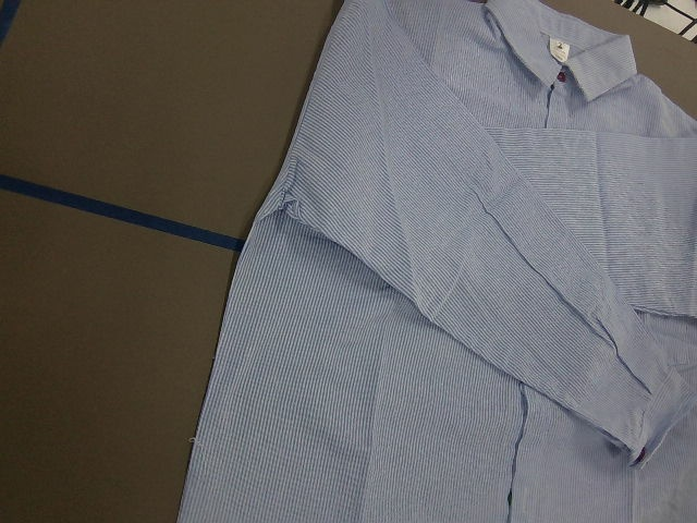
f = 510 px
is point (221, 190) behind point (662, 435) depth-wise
No
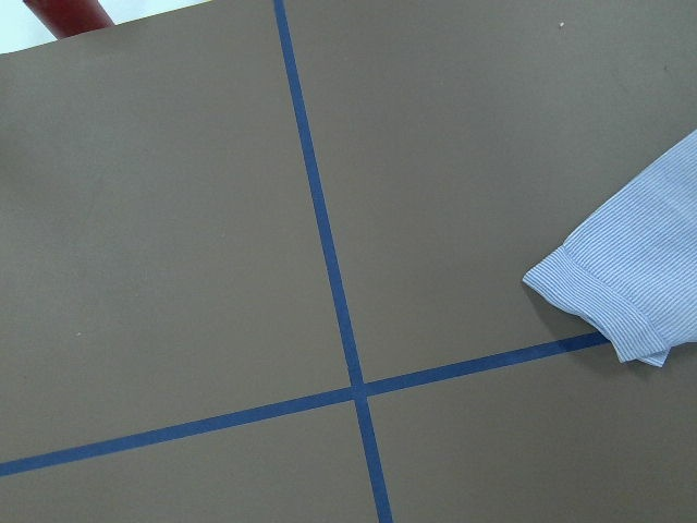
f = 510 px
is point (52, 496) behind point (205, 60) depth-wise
No
